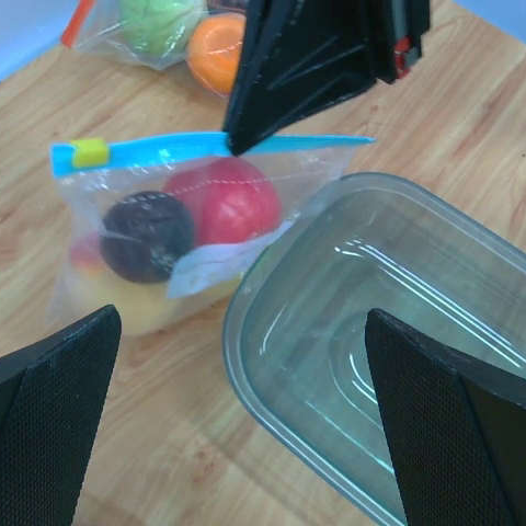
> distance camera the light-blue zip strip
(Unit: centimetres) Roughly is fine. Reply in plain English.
Somewhere near 20 centimeters.
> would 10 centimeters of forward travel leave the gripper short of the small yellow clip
No
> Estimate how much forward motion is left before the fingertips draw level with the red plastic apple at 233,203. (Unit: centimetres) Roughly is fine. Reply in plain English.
10 centimeters ahead.
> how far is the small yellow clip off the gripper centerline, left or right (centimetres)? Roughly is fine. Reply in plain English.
It's 6 centimeters to the left.
